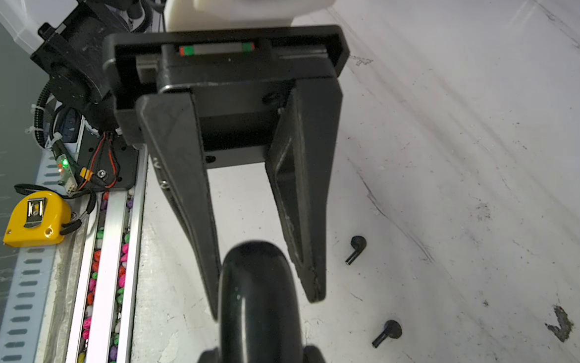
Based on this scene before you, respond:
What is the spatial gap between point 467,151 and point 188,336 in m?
0.391

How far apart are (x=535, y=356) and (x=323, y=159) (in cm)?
35.8

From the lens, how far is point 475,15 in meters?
0.560

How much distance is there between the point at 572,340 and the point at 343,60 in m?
0.386

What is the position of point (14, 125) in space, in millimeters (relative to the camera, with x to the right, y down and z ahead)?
(-360, -68, 398)

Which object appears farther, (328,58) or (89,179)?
(89,179)

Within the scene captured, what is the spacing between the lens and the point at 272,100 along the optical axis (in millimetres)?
141

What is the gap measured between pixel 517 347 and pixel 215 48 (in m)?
0.394

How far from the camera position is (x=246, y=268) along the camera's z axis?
8.7cm

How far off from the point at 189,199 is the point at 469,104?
47.0 cm

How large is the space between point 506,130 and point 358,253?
0.266 meters

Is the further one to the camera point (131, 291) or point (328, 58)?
point (131, 291)

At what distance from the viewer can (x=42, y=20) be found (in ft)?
0.878

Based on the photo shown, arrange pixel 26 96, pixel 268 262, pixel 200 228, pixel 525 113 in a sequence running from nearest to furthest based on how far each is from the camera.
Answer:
1. pixel 268 262
2. pixel 200 228
3. pixel 26 96
4. pixel 525 113

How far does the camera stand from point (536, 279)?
0.388m

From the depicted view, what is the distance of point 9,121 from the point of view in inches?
15.74

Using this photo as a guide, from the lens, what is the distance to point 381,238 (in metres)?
0.388

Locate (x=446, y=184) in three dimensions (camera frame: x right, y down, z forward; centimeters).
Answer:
(18.6, 0.3, 42.6)

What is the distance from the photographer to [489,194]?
1.396 ft

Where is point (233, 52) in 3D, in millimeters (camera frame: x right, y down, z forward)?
(-23, -48, 130)

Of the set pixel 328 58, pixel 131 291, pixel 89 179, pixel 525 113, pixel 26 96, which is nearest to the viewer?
pixel 328 58

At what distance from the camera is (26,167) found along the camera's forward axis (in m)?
0.378
